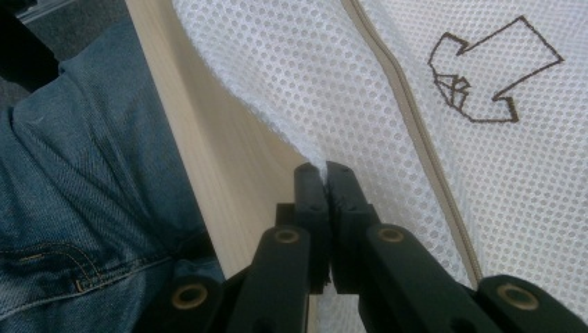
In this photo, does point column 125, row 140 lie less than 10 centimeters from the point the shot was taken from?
No
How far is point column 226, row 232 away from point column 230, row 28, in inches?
3.9 inches
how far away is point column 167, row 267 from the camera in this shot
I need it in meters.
0.246 meters
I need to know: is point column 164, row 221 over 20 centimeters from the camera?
Yes
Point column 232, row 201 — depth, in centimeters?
16.4 centimeters
